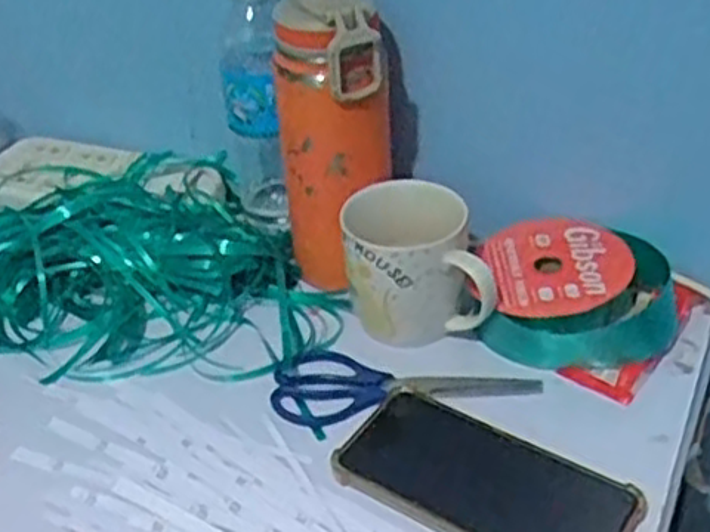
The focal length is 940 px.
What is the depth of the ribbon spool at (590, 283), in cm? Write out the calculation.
Edge pixels: (478, 329), (678, 329)
True size parallel to the image plane ≈ 13.7 cm
Apparent size = 678 - 478 = 200 px
Depth = focal length * true size / apparent size = 940 * 13.7 / 200 = 64.4 cm
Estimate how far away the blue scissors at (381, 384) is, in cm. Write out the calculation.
Edge pixels: (273, 389), (543, 389)
True size parallel to the image plane ≈ 17.8 cm
Apparent size = 543 - 273 = 270 px
Depth = focal length * true size / apparent size = 940 * 17.8 / 270 = 62.0 cm
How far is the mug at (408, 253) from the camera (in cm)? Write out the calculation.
Edge pixels: (414, 179), (414, 347)
True size parallel to the image plane ≈ 11.4 cm
Apparent size = 347 - 179 = 168 px
Depth = focal length * true size / apparent size = 940 * 11.4 / 168 = 63.8 cm
